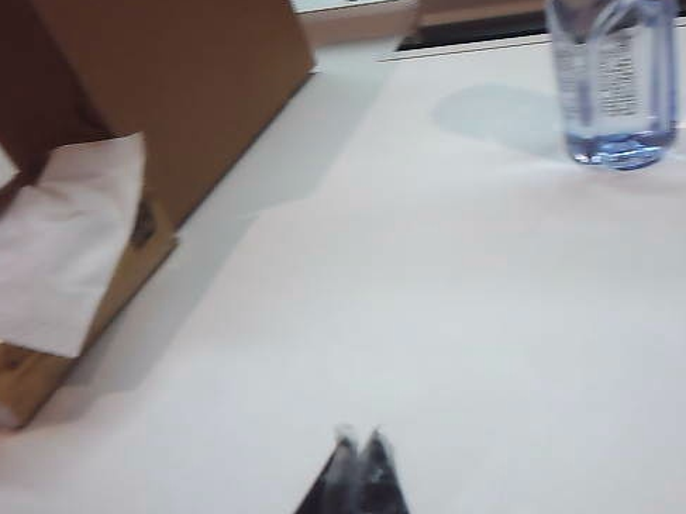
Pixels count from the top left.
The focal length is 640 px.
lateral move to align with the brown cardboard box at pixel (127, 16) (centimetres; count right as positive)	-16.8
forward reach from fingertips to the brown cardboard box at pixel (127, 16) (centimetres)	30.4
